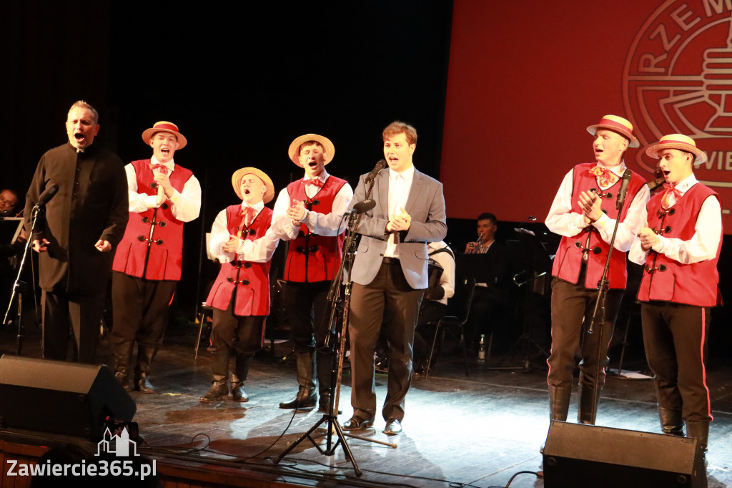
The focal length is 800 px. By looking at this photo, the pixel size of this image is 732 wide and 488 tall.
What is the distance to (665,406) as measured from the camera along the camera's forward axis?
4.25 metres

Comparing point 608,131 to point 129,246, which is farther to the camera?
point 129,246

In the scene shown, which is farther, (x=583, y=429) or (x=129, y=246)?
(x=129, y=246)

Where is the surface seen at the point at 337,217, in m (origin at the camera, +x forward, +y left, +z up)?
(4.91, 0.17, 0.16)

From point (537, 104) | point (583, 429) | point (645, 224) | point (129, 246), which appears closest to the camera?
point (583, 429)

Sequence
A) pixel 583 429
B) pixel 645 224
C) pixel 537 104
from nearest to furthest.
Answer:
pixel 583 429, pixel 645 224, pixel 537 104

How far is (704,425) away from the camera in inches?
159

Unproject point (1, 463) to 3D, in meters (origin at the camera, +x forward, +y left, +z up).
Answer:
(3.48, 1.59, -0.95)

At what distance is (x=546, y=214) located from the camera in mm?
8258

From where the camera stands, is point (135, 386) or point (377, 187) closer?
point (377, 187)

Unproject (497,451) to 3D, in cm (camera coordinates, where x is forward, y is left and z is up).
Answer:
(438, -72, -113)

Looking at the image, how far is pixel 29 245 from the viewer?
414cm

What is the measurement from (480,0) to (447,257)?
3.26m

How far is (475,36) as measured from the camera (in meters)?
8.64

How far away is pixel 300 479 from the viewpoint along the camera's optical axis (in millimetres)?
3502

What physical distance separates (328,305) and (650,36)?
4873mm

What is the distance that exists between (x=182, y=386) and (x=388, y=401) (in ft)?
6.09

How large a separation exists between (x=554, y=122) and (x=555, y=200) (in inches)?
158

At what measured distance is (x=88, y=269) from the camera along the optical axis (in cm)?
441

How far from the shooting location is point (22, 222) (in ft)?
14.5

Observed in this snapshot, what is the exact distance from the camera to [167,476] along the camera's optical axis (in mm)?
3496

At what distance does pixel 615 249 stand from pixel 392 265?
3.99 ft

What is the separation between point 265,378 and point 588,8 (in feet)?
16.0
